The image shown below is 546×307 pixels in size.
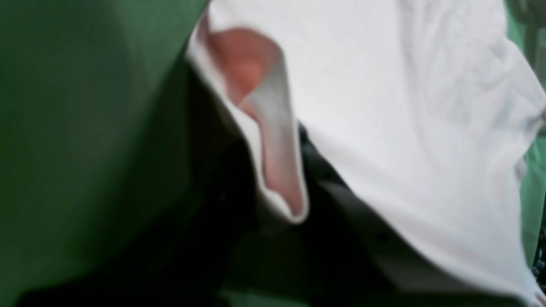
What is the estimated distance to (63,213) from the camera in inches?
5.16

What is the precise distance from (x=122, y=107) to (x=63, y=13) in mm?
51

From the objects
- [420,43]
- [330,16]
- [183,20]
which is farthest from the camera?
[420,43]

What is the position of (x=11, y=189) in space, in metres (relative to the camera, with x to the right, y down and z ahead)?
(-0.121, 0.017, 0.120)

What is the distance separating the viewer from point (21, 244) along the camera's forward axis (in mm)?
123

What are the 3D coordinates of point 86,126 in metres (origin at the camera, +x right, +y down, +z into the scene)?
(-0.096, -0.014, 0.135)

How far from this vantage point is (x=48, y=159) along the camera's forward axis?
12.7 centimetres

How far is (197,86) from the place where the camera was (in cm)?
16.0

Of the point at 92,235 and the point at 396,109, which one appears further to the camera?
the point at 396,109

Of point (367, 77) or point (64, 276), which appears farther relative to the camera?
point (367, 77)

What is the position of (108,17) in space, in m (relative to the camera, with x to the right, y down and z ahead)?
(-0.087, -0.072, 0.138)

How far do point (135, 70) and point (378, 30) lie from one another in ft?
0.672

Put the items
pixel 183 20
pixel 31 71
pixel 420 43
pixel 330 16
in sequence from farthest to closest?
1. pixel 420 43
2. pixel 330 16
3. pixel 183 20
4. pixel 31 71

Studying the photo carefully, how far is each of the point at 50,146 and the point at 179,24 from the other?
3.77 inches

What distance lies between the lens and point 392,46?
24.9cm

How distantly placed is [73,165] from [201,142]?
67mm

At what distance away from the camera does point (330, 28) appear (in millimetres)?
210

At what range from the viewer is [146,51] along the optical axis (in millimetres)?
149

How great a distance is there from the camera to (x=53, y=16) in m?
0.125

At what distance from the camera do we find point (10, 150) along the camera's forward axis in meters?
0.119

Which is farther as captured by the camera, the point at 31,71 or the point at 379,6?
the point at 379,6

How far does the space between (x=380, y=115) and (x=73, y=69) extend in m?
0.229

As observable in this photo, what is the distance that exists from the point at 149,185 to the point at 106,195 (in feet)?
0.071
